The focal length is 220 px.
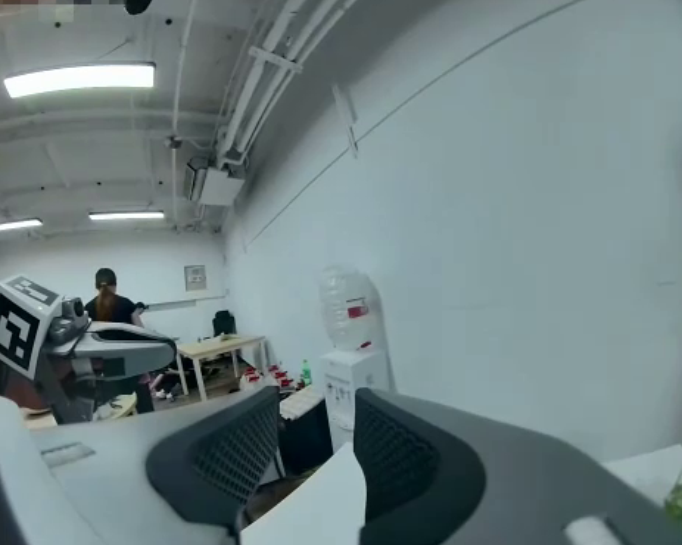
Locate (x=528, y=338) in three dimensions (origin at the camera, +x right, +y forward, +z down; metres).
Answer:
(0.701, 0.682, 0.234)

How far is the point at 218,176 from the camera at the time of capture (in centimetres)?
235.6

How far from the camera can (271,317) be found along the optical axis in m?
2.580

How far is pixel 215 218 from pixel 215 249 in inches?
29.89

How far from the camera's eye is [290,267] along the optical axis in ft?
6.802

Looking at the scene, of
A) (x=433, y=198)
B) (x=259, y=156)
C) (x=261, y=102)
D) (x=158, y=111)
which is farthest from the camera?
(x=259, y=156)

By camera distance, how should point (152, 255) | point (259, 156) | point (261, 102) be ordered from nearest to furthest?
point (261, 102), point (259, 156), point (152, 255)

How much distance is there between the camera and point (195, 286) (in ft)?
13.639

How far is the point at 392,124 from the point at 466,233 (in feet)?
2.348

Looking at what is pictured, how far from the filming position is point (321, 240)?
5.437 feet

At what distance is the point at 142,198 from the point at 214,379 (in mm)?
3329

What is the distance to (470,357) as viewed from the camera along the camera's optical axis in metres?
0.862

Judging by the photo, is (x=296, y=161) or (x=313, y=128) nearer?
(x=313, y=128)

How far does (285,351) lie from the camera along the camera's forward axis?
2342 mm

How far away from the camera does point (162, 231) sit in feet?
12.435

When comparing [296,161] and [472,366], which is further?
[296,161]

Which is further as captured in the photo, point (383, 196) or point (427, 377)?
point (383, 196)

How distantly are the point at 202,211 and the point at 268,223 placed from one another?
2.065 metres

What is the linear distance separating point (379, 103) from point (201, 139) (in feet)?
7.120

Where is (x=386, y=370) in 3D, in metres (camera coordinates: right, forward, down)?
(0.268, 1.203, 0.560)

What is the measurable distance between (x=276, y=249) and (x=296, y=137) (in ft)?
3.760

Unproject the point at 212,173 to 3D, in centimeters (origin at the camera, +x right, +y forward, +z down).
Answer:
(-149.0, 227.1, -119.5)

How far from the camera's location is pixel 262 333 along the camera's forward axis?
2887 mm
